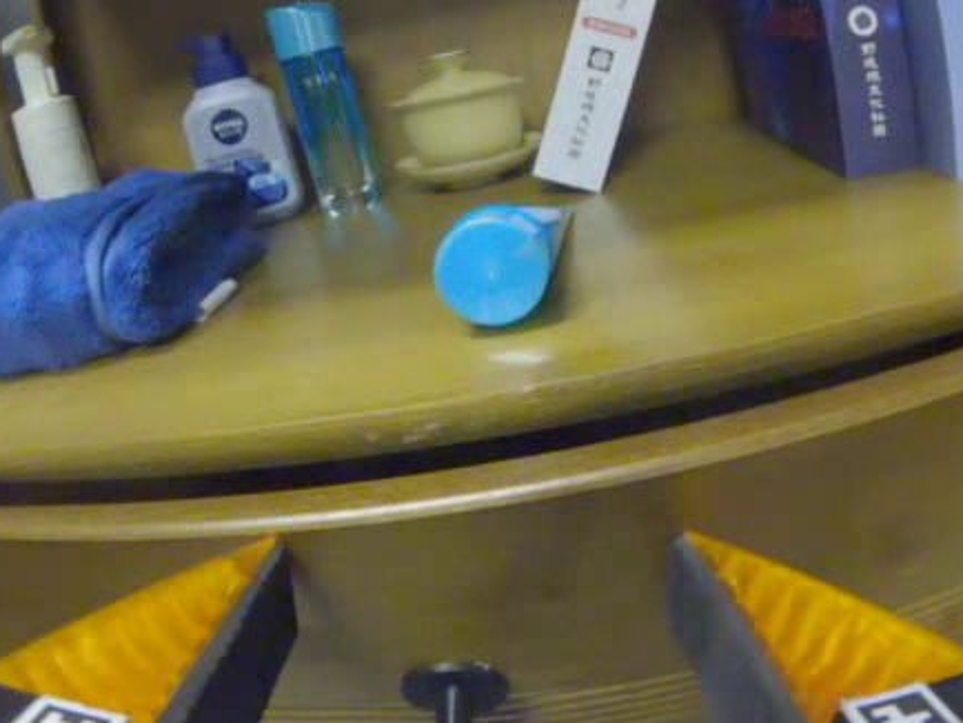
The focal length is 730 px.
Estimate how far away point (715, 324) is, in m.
0.17
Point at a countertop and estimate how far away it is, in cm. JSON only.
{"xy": [784, 282], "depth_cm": 18.7}
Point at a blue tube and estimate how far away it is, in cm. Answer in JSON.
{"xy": [500, 262], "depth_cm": 18.7}
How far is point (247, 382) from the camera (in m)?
0.20
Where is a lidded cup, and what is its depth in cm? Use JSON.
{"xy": [464, 114], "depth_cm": 38.2}
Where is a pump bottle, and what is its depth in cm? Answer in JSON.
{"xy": [49, 114], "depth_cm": 38.6}
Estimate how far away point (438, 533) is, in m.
0.13
